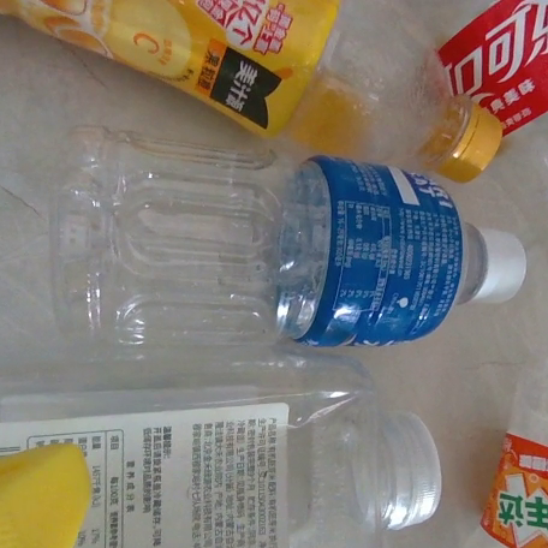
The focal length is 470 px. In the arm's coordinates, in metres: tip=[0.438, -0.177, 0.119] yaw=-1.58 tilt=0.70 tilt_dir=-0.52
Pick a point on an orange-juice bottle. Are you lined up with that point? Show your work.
Orange-juice bottle: pixel (206, 53)
Spot straight below the gripper: (264, 435)
Offset right in the picture: about -0.020 m
Offset up in the picture: about 0.114 m
Picture right, in the arm's axes = (cos(yaw), sin(yaw)) = (cos(-1.58), sin(-1.58)) = (-0.009, -1.000)
Picture up, in the arm's axes = (-sin(yaw), cos(yaw)) = (1.000, -0.009)
Move = offset right * picture right + offset up * picture up = -0.020 * (-0.009, -1.000) + 0.114 * (1.000, -0.009) = (0.114, 0.019) m
Target = tip + move = (0.438, -0.177) + (0.114, 0.019) = (0.552, -0.158) m
Length of the move = sqrt(0.114^2 + 0.019^2) = 0.116 m
Lined up (within 0.02 m)? 0.116 >= 0.02, so no
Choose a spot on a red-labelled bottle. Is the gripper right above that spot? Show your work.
Red-labelled bottle: pixel (519, 53)
Spot straight below the gripper: (264, 435)
Offset right in the picture: about 0.095 m
Offset up in the picture: about 0.136 m
Picture right, in the arm's axes = (cos(yaw), sin(yaw)) = (cos(-1.58), sin(-1.58)) = (-0.009, -1.000)
Picture up, in the arm's axes = (-sin(yaw), cos(yaw)) = (1.000, -0.009)
Move = offset right * picture right + offset up * picture up = 0.095 * (-0.009, -1.000) + 0.136 * (1.000, -0.009) = (0.135, -0.096) m
Target = tip + move = (0.438, -0.177) + (0.135, -0.096) = (0.573, -0.273) m
Length of the move = sqrt(0.135^2 + (-0.096)^2) = 0.166 m
Lined up (within 0.02 m)? 0.166 >= 0.02, so no
